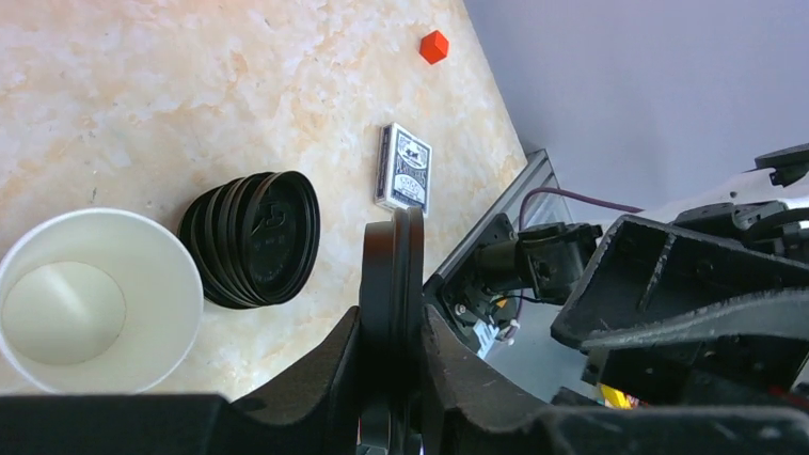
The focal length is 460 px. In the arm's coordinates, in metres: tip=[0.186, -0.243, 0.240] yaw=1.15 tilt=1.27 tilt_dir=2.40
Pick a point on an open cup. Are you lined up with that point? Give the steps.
Open cup: pixel (96, 300)
Going straight down, the gripper lands at: (149, 348)
Offset right in the picture ≈ -0.036 m
Offset up in the picture ≈ 0.028 m
Picture right, in the arm's axes = (cos(yaw), sin(yaw)) = (cos(1.15), sin(1.15)) = (0.408, 0.913)
Picture up, in the arm's axes = (-sin(yaw), cos(yaw)) = (-0.913, 0.408)
Move = offset right * picture right + offset up * picture up = -0.036 * (0.408, 0.913) + 0.028 * (-0.913, 0.408) = (-0.040, -0.021) m
Goal = tip + move = (0.186, -0.243) + (-0.040, -0.021) = (0.146, -0.264) m
Length of the move = sqrt((-0.040)^2 + (-0.021)^2) = 0.045 m
Lined up (within 0.02 m)? 0.045 >= 0.02, so no
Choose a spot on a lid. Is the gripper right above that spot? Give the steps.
Lid: pixel (393, 256)
Going straight down, the gripper lands at: (149, 348)
Offset right in the picture ≈ -0.017 m, ignoring height (the point only appears right of the landing spot because of the viewpoint)
Offset up in the picture ≈ 0.013 m
Picture right, in the arm's axes = (cos(yaw), sin(yaw)) = (cos(1.15), sin(1.15)) = (0.408, 0.913)
Picture up, in the arm's axes = (-sin(yaw), cos(yaw)) = (-0.913, 0.408)
Move = offset right * picture right + offset up * picture up = -0.017 * (0.408, 0.913) + 0.013 * (-0.913, 0.408) = (-0.019, -0.010) m
Goal = tip + move = (0.186, -0.243) + (-0.019, -0.010) = (0.167, -0.253) m
Length of the move = sqrt((-0.019)^2 + (-0.010)^2) = 0.021 m
Lined up (within 0.02 m)? 0.021 >= 0.02, so no
